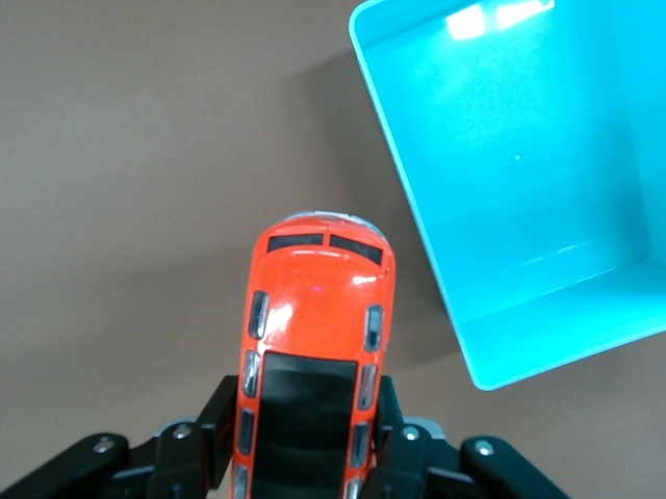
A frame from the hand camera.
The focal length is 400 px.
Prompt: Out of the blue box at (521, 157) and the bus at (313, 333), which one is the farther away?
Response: the blue box

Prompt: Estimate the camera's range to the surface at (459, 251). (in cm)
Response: 41.6 centimeters

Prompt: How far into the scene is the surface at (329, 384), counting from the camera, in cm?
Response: 11.6 centimeters

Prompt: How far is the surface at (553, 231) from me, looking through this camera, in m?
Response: 0.412 meters

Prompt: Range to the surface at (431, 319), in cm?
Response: 43.9 centimeters

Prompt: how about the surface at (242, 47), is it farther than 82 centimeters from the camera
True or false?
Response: false

